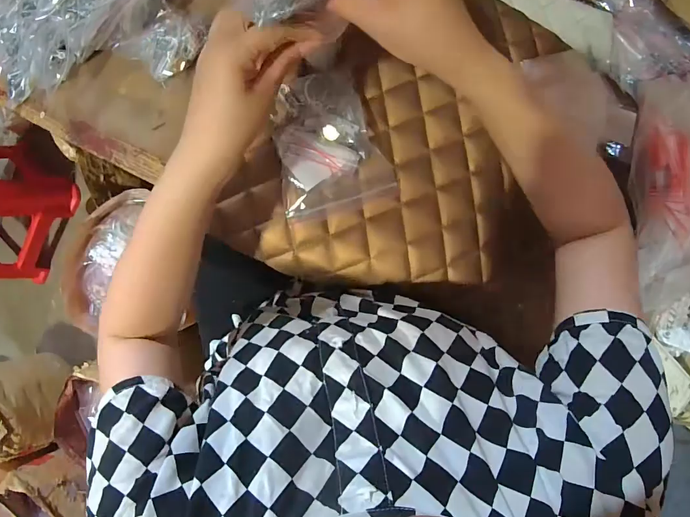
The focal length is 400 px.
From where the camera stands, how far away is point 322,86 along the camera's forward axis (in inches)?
15.25

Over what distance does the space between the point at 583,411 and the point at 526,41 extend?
15.90 inches

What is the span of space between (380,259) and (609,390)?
0.873ft

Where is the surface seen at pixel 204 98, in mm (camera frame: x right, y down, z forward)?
(-96, -108, 246)

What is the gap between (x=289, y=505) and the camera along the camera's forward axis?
211 millimetres

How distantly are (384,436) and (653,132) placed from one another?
18.05 inches

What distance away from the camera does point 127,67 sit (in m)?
0.417

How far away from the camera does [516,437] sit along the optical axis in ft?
0.754

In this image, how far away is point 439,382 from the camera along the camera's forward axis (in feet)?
0.935

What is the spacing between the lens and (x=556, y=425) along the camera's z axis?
221mm

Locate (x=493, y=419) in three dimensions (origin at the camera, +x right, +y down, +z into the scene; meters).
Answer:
(0.103, 0.113, 0.250)

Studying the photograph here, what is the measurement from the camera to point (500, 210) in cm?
42.1

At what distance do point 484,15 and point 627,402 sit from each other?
1.367ft

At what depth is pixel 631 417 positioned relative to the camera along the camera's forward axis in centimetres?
19.3

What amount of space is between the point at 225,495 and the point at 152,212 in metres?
0.206

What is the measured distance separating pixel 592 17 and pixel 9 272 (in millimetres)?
1624

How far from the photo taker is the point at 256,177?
0.419 meters

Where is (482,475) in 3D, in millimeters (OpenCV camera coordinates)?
(86, 136, 212)
